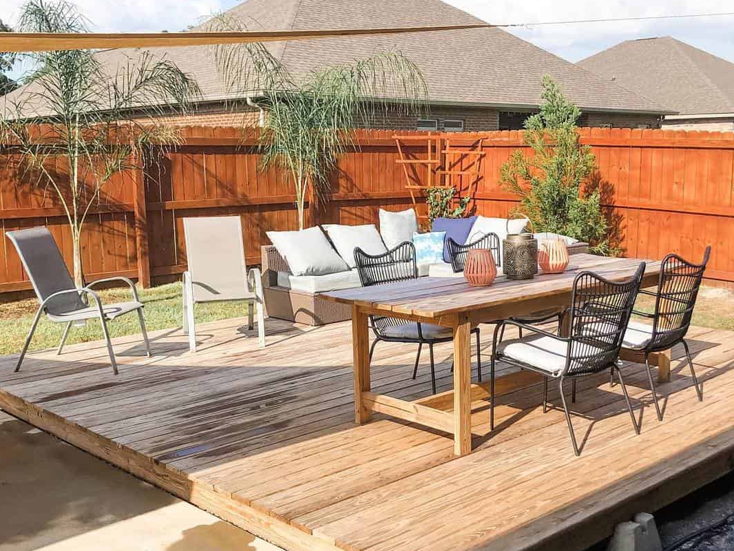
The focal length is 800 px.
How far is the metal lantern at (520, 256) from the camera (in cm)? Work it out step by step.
Edges: (520, 233), (520, 280)
Physical size ≈ 27.8 cm
Size in the image = 280 − 233 = 47 px
Distance = focal length × physical size / size in the image = 800 × 27.8 / 47 = 473.2 cm
